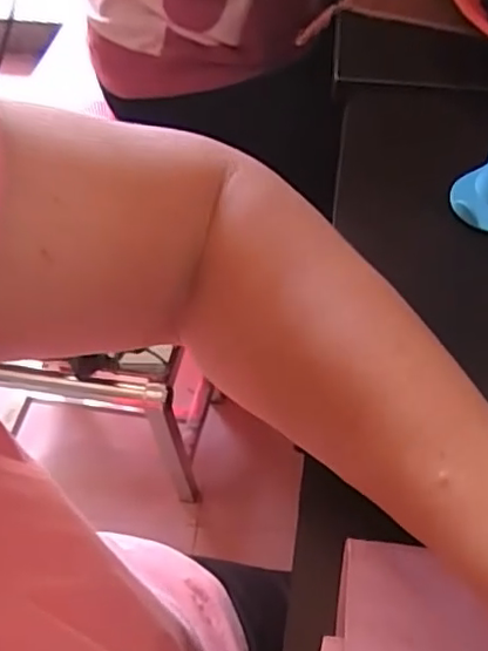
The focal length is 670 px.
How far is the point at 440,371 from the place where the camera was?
0.800 ft

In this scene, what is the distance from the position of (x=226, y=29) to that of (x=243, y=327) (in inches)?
23.68

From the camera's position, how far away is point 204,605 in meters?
0.443

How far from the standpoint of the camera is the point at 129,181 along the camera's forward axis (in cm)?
26.1

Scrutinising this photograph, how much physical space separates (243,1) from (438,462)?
68.3 centimetres

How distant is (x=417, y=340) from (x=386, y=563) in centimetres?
9.8

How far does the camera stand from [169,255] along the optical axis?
0.269m

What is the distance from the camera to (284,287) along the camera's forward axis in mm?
261

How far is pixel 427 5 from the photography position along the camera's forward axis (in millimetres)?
563

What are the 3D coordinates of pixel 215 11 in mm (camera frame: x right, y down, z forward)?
(-21, -320, 781)

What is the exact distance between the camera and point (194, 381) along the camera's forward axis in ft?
3.923

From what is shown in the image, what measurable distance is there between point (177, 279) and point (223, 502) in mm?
895

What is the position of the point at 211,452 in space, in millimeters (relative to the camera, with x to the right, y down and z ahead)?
(-49, 228, 1164)

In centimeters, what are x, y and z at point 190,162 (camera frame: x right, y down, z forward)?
(-1.8, -6.1, 28.5)

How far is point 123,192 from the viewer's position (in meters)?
0.259

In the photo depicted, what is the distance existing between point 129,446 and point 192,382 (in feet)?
0.510

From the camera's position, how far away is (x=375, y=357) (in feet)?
0.801
